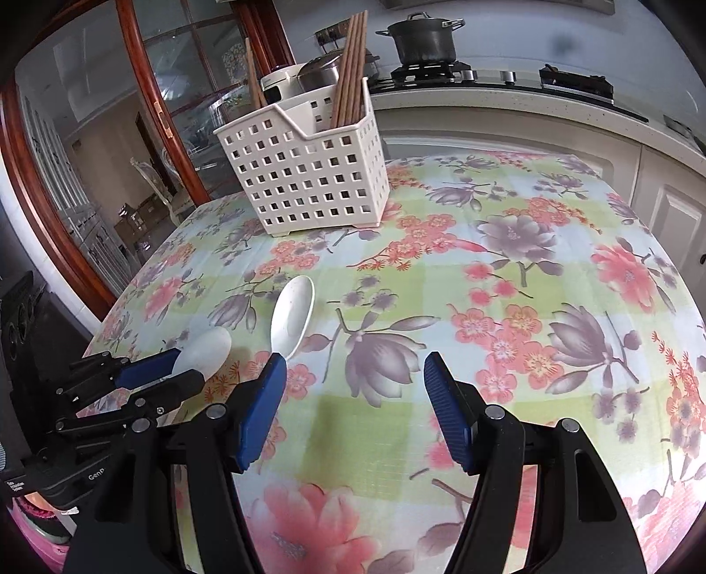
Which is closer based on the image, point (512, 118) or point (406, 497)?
point (406, 497)

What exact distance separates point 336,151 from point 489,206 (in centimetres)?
16.6

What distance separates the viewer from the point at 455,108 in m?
0.466

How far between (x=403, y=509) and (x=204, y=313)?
9.77 inches

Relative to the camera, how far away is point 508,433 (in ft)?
0.205

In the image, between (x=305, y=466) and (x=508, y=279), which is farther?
(x=508, y=279)

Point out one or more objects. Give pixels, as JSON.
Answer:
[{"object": "black pot", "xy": [423, 37]}, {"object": "red-framed glass door", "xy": [166, 126]}]

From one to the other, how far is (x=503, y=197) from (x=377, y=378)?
0.245 m

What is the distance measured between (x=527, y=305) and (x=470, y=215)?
12.3 cm

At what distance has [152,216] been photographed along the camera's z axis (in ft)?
13.372

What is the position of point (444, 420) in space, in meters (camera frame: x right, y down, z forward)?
(0.032, 0.046, 0.086)

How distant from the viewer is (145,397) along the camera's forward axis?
115 mm

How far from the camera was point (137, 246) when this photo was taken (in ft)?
11.187

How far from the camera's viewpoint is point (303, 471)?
0.415 feet

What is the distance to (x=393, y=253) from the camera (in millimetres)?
237

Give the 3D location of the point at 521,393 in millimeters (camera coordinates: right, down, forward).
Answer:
(94, 57, 125)

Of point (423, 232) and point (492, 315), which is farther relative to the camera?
point (423, 232)

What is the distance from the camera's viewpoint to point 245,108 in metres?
1.226
